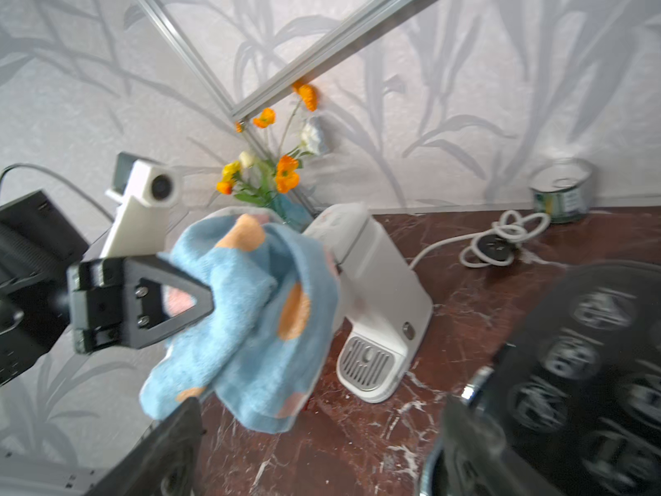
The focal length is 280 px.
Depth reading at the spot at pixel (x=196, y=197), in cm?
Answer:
The depth is 79.3 centimeters.
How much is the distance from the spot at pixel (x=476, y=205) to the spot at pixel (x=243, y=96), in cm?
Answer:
About 66.0 centimeters.
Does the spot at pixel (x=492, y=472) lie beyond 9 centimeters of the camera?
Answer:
No
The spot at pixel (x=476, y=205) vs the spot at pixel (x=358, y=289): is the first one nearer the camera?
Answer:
No
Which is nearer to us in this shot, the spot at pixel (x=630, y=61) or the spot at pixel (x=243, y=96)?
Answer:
The nearer one is the spot at pixel (x=630, y=61).
